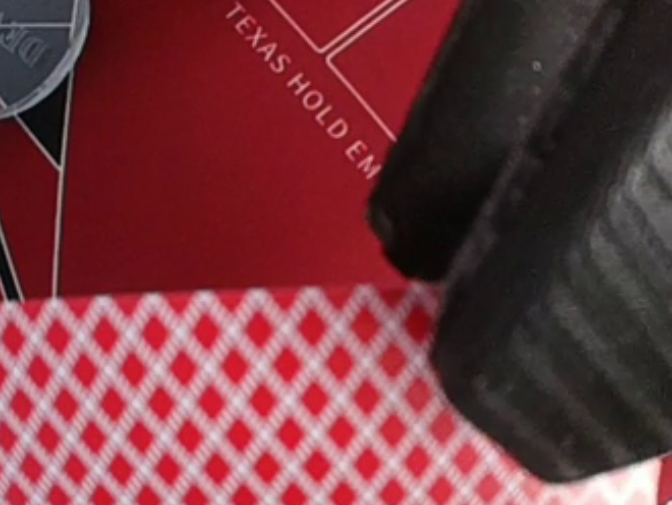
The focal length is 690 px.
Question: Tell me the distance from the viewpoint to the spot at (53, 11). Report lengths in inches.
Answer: 7.0 in.

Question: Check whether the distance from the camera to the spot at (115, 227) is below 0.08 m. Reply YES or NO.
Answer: NO.

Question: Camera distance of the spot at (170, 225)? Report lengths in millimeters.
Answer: 188 mm.

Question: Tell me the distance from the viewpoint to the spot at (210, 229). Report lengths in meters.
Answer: 0.189 m.

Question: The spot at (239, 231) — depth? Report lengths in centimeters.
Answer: 18.9 cm.

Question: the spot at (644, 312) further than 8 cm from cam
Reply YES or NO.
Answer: NO.

